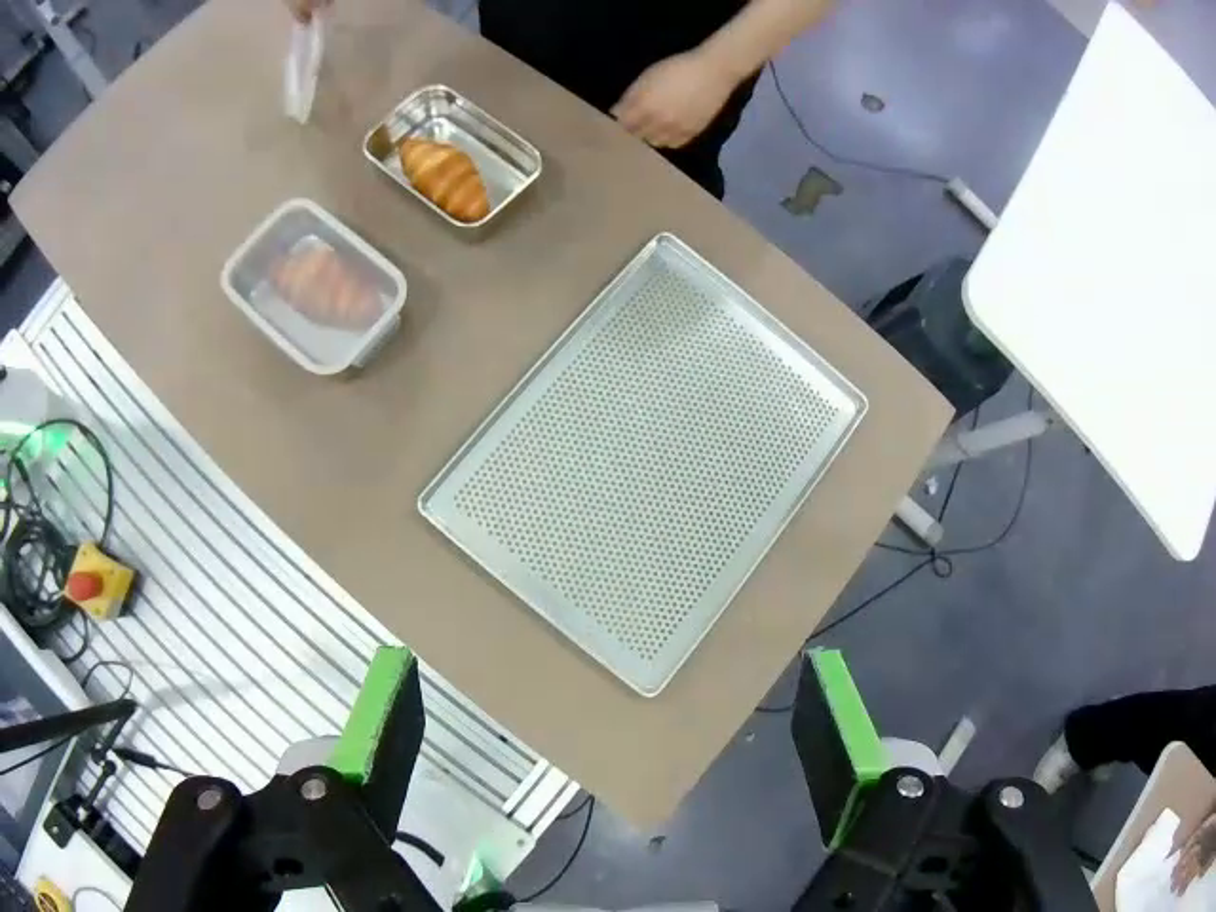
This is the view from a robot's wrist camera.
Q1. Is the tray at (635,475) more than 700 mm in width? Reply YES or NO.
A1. NO

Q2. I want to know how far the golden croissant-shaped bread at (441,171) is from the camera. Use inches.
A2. 26.6

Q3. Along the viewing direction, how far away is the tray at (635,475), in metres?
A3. 0.702

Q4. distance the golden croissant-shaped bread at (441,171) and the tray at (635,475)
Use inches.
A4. 15.2

